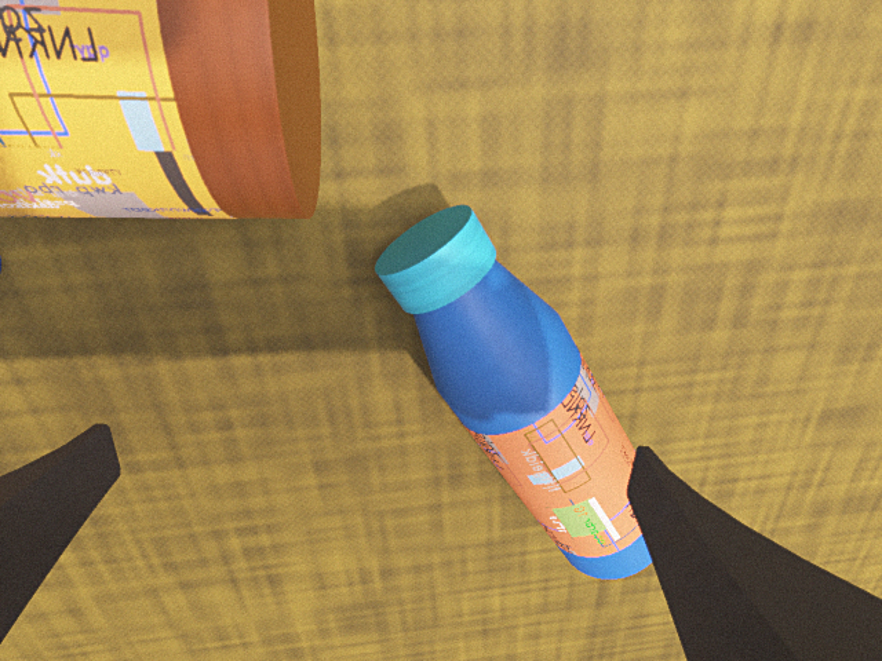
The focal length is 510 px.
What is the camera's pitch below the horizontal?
61°.
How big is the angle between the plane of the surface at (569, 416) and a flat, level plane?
26°.
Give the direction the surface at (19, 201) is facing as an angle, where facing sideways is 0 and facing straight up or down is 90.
38°.
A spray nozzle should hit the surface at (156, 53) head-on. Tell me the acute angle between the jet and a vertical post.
1°.
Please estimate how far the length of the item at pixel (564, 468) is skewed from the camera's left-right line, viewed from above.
59°.
